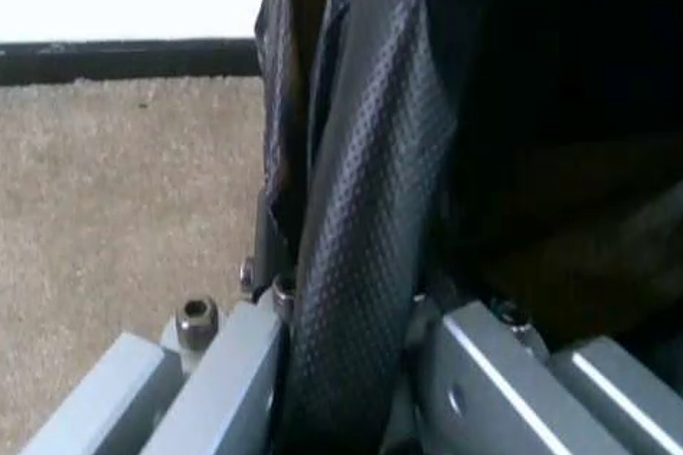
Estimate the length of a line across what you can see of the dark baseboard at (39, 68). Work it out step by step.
Physical span ≈ 4.3 cm
Opposite edges: (38, 44), (40, 83)
Span in the image = sqrt((40 - 38)^2 + (83 - 44)^2) = 39 px
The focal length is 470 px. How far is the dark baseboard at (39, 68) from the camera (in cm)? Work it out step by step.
Depth = focal length * physical span / span in the image = 470 * 4.3 / 39 = 51.8 cm
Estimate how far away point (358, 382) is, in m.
0.078
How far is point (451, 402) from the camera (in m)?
0.081
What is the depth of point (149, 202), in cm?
54.2
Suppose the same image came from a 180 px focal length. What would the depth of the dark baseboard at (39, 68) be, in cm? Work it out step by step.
Depth = focal length * physical span / span in the image = 180 * 4.3 / 39 = 19.8 cm
